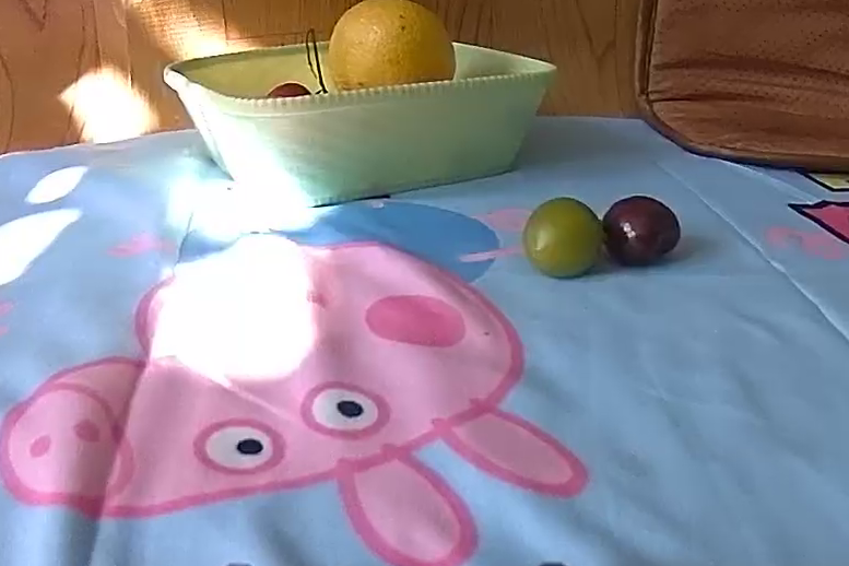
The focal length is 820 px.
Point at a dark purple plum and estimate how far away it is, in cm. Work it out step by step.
Pixel: (641, 231)
Endpoints: (635, 194), (647, 266)
Apparent size = sqrt((647 - 635)^2 + (266 - 194)^2) = 73 px
True size: about 2.8 cm
Distance from the camera = focal length * true size / apparent size = 820 * 2.8 / 73 = 31.5 cm
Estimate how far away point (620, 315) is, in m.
0.27
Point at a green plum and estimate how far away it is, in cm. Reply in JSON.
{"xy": [563, 236], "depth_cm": 28.5}
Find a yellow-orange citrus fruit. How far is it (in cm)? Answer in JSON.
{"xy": [393, 45], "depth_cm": 37.2}
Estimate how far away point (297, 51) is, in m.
0.47
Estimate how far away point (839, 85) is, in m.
0.53
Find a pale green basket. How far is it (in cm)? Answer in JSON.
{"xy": [377, 141], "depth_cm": 34.7}
